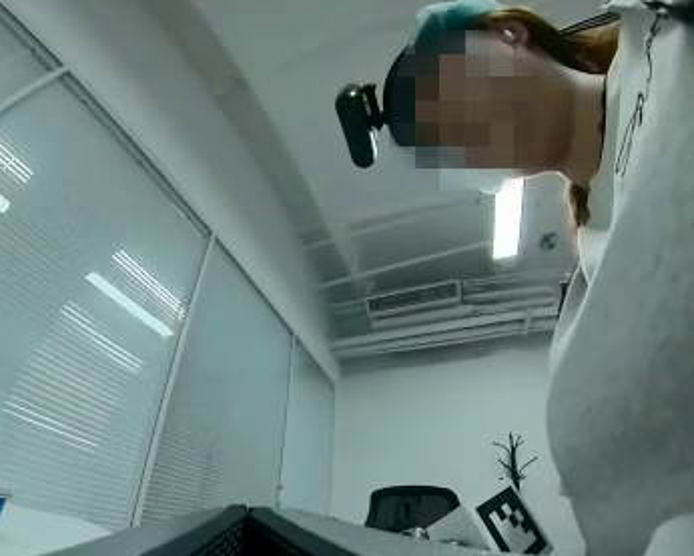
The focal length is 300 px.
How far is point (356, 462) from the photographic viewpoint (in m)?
2.764

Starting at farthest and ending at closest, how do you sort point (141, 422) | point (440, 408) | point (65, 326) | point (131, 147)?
point (440, 408) > point (131, 147) > point (141, 422) > point (65, 326)

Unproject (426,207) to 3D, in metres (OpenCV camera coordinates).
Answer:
(0.747, -0.660, 2.991)

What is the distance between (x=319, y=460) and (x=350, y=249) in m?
2.123

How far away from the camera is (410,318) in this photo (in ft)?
11.037

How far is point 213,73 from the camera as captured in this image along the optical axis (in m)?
2.058

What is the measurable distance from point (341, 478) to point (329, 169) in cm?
290.2

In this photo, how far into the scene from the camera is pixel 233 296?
67.50 inches

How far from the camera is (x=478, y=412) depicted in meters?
2.948

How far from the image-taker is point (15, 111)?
0.619 metres

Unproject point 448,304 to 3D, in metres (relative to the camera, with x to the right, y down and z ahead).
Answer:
(1.045, 0.242, 3.213)

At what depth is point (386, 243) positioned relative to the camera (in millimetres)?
3283

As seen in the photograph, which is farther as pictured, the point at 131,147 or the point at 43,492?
the point at 131,147

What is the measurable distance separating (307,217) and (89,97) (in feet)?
7.425

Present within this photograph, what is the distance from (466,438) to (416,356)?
1.130 meters

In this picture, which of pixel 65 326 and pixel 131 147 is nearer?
pixel 65 326

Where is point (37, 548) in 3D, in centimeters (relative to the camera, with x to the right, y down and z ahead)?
(-42.1, 37.7, 16.3)

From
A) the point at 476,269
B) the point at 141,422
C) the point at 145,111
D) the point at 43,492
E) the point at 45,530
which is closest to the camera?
the point at 45,530

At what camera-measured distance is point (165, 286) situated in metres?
1.179

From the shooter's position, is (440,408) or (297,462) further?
(440,408)

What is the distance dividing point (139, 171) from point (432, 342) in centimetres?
312.7

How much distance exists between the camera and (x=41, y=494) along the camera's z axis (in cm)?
38.7

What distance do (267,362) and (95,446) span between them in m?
1.323
